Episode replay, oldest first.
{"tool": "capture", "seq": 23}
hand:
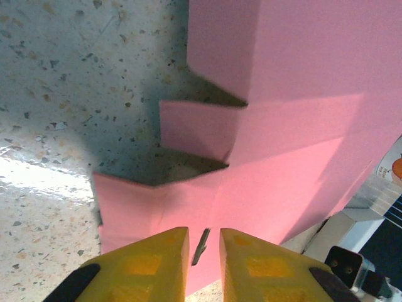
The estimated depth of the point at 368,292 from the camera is 250 mm.
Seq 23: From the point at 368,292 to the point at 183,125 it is 279 mm.
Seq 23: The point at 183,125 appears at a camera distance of 107 mm.
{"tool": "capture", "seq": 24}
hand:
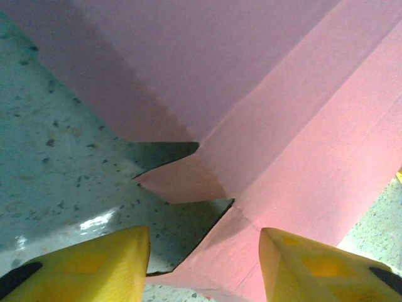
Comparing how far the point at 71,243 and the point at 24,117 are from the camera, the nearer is the point at 24,117.
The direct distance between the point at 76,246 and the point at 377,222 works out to 283 mm.
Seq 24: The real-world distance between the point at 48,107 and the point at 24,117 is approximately 8 mm.
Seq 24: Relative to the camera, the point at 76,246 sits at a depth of 73 mm.
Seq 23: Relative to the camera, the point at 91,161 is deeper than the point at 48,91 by 22 mm.
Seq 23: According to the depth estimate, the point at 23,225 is 106 mm from the camera.
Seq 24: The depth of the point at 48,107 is 82 mm.
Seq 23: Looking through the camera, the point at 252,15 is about 84 mm away.
